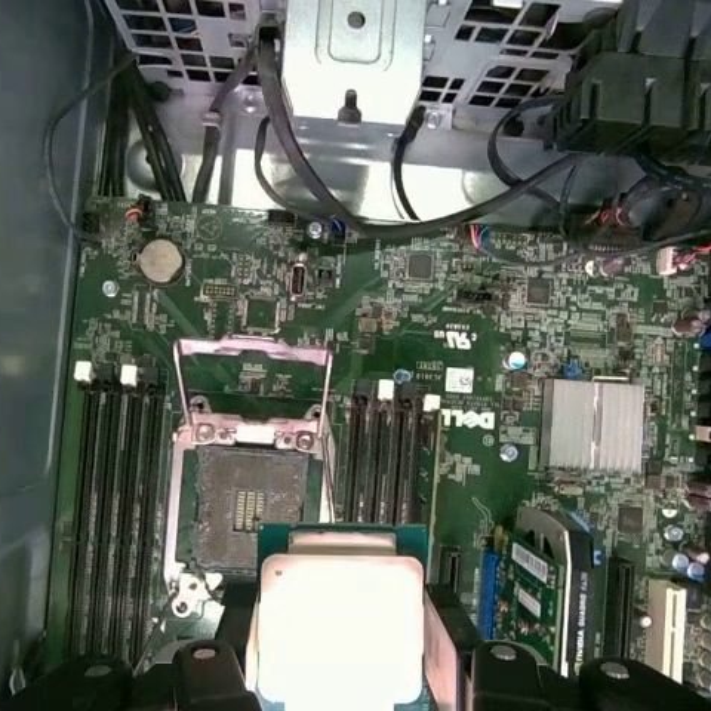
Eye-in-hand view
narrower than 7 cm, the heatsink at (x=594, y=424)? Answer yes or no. Yes
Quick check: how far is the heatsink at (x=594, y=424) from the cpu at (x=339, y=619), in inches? 7.0 in
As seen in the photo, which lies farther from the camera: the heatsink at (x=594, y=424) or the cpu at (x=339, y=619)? The heatsink
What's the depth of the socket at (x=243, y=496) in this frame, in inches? 10.8 in
